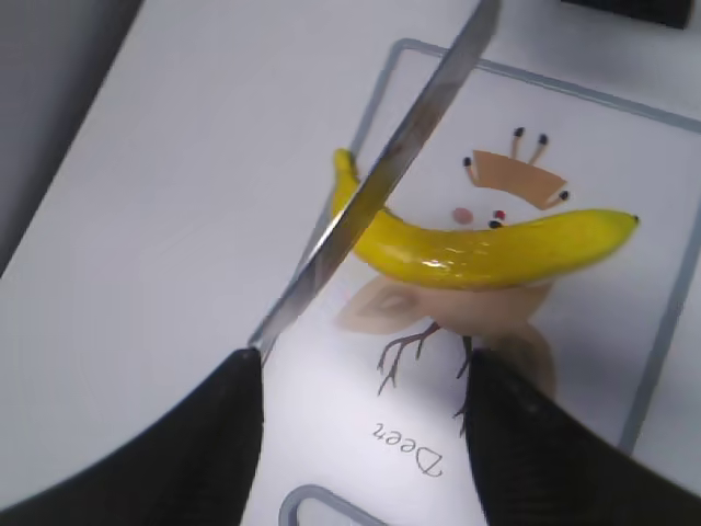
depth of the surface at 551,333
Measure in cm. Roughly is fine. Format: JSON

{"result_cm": 33}

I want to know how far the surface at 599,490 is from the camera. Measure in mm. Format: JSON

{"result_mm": 68}

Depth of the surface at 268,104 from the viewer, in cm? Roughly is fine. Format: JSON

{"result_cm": 40}

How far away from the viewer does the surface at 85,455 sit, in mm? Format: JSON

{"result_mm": 366}

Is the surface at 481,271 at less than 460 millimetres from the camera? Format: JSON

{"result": true}

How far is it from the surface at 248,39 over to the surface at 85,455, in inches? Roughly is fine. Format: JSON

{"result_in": 12}

